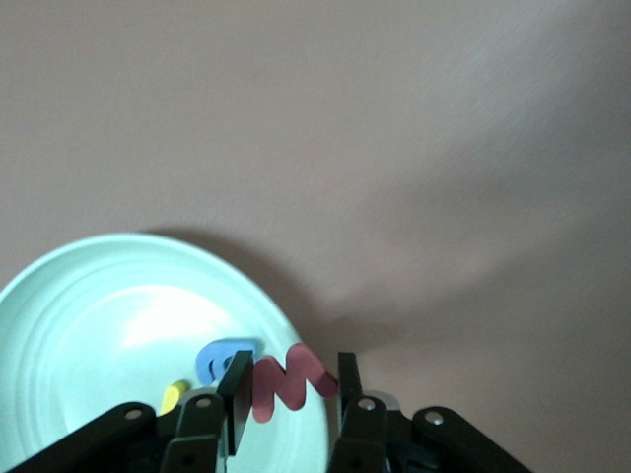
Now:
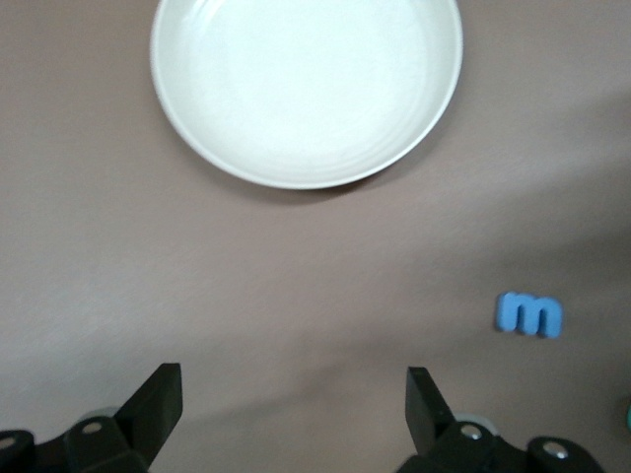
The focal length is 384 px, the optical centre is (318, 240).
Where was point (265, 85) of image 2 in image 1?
out of view
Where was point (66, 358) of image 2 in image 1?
[328, 26]
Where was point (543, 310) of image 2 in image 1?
out of view
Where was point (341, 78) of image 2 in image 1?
out of view
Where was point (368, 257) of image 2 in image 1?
out of view
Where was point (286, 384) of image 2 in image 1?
out of view
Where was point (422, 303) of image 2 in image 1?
out of view
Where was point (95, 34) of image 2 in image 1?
out of view
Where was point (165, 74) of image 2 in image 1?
out of view
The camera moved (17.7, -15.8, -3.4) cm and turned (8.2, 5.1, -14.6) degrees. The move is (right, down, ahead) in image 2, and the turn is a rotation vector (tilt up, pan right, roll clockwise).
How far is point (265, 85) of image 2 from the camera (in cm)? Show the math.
Same point in image 1: out of view, so can't triangulate
Depth by eye ~ 26.6 cm
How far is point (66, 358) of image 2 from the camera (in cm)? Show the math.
Same point in image 1: (328, 26)
Lens distortion: small
Without the rotation = (328, 26) rotated by (-8.2, -5.1, 14.6) degrees = (338, 98)
Disparity in x = 338 - 66 = 272 px
Pixels from centre = 338 - 318 = 20 px
Depth = (focal length * move right - pixels from centre * move ahead) / disparity = (384 * 17.7 - 20 * (-3.4)) / 272 = (6796.8 - (-68)) / 272 = 6864.8 / 272 = 25.2 cm
